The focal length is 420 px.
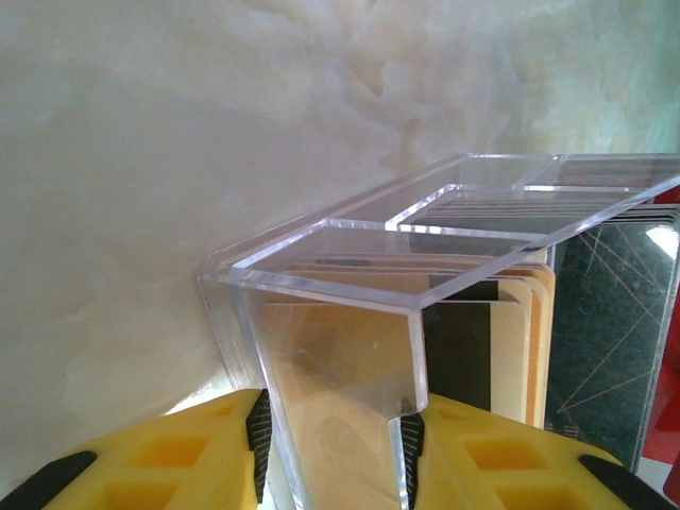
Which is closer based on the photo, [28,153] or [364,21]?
[28,153]

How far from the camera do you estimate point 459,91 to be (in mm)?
130

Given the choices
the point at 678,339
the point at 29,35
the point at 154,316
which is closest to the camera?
the point at 29,35

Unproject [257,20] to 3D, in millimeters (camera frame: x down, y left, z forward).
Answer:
(-49, 15, 85)

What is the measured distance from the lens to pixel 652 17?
208mm

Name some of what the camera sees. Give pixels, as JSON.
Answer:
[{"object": "clear box", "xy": [340, 227]}]

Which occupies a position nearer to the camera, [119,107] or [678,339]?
[119,107]

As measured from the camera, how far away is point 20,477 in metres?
0.078

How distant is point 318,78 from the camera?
97 mm

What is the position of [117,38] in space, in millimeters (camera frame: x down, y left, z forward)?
(-38, 37, 71)

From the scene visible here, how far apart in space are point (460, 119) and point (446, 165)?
0.015 m

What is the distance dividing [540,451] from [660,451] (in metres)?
0.100

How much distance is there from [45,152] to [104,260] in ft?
0.069

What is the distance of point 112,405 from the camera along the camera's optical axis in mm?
86

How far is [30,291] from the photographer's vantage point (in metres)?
0.072

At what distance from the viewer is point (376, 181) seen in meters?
0.117

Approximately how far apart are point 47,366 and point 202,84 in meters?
0.061

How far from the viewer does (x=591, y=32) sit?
0.567 ft
